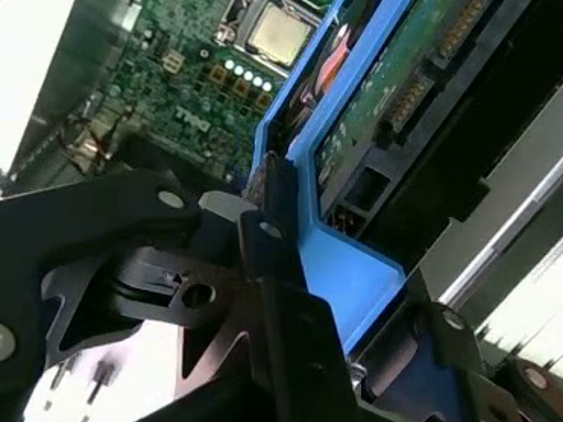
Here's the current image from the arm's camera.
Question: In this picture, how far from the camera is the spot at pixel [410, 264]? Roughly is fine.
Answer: about 14 cm

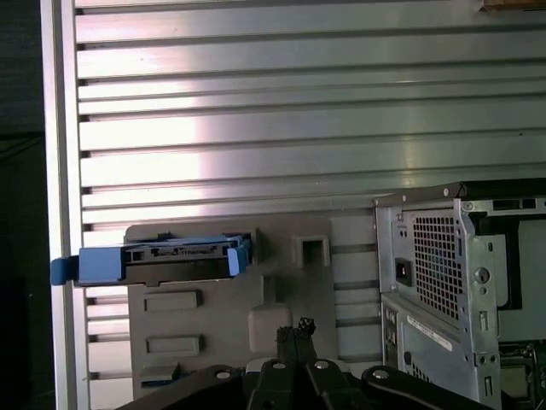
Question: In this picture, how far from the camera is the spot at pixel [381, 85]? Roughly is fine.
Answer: about 37 cm

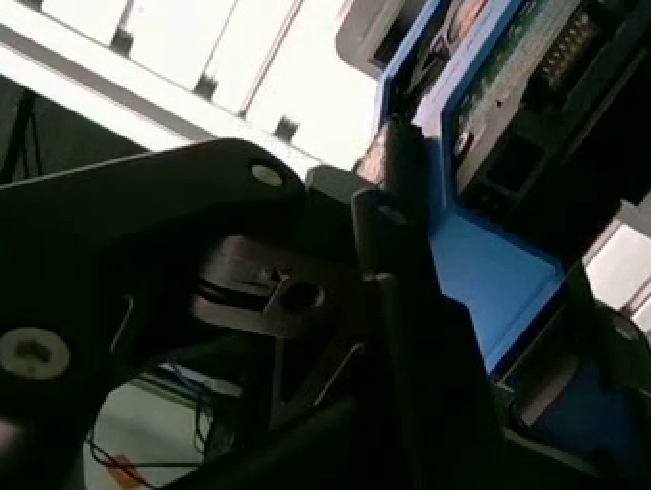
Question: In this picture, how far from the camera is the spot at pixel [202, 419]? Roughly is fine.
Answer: about 135 cm

